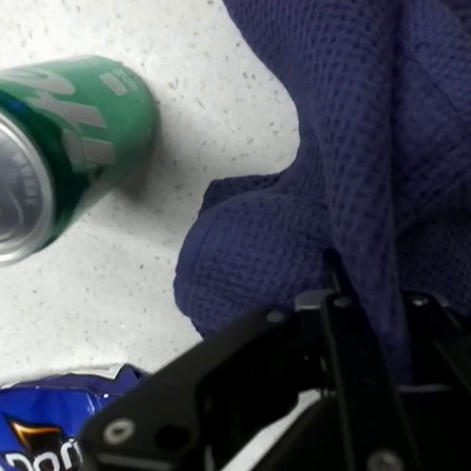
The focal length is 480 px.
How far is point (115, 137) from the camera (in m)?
0.179
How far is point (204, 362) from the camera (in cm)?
10.1
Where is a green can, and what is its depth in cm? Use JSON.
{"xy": [8, 146], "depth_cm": 13.5}
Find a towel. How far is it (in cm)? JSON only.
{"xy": [380, 195], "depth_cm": 13.0}
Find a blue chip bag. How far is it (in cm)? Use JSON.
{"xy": [28, 414], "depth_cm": 28.4}
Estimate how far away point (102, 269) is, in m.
0.271
